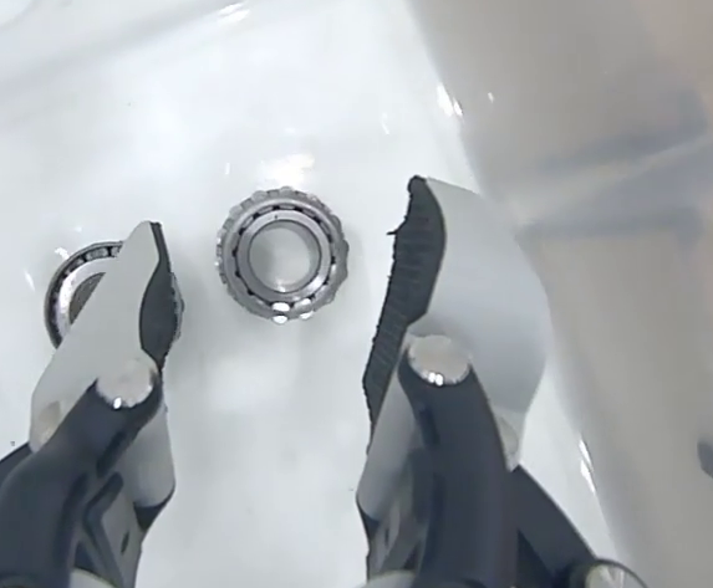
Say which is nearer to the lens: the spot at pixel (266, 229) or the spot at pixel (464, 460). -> The spot at pixel (464, 460)
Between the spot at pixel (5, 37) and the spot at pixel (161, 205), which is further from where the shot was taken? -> The spot at pixel (161, 205)
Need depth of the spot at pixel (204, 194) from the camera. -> About 171 millimetres
